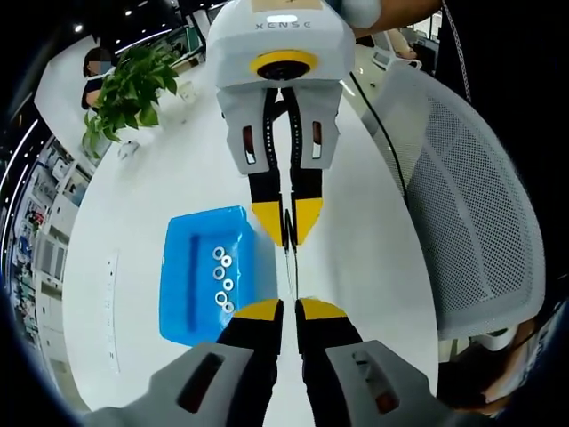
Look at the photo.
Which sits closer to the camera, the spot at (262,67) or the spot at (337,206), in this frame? spot at (262,67)
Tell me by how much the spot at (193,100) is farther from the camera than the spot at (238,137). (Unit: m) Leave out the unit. 0.438
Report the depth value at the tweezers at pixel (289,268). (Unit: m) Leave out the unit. 0.228
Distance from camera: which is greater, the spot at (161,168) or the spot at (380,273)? spot at (161,168)
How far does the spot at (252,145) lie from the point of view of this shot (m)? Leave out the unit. 0.123
